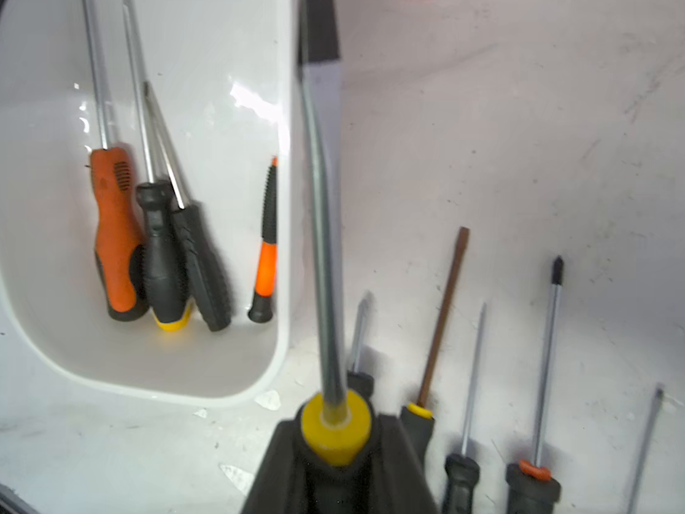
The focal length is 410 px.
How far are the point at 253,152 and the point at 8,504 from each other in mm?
285

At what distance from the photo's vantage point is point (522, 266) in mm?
241

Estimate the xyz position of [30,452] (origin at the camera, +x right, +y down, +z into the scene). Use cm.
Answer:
(-21.6, 12.4, 29.7)

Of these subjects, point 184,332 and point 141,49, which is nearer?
point 141,49

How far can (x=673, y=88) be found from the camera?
232mm

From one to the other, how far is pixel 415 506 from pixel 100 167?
0.236m

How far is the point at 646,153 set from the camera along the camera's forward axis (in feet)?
0.762

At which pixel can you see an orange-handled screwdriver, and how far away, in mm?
(115, 233), 241 mm

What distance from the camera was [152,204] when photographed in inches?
9.27

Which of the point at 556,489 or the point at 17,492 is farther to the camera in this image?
the point at 17,492

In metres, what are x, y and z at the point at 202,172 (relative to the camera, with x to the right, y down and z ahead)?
(-0.084, -0.048, 0.242)

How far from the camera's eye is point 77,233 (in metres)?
0.248

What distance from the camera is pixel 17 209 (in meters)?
0.217

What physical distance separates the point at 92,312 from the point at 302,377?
0.134 meters

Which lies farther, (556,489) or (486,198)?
(486,198)

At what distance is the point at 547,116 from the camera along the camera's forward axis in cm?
24.4

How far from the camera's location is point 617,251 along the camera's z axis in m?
0.232

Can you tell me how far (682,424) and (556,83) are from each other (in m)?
0.182
